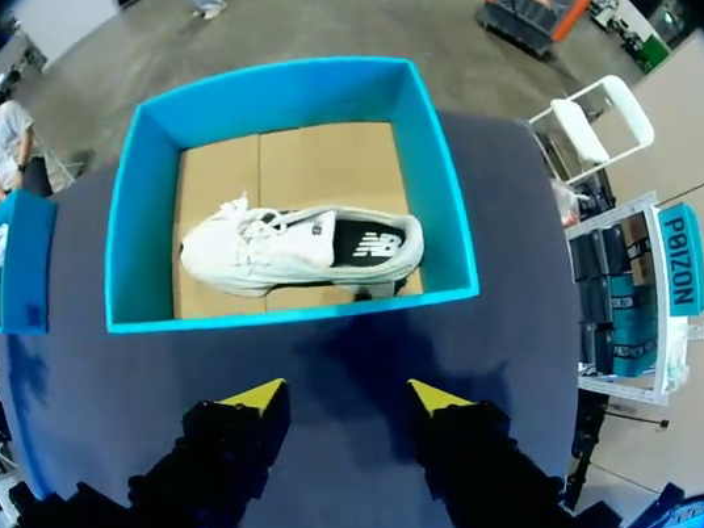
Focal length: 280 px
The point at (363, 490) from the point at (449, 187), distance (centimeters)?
41.9 cm
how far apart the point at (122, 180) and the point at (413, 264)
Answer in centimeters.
34.7 cm
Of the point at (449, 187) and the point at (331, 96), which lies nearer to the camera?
The point at (449, 187)
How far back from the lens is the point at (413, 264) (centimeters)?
27.7 cm
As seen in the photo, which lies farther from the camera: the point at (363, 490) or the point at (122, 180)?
The point at (363, 490)
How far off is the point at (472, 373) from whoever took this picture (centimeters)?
35.1 cm
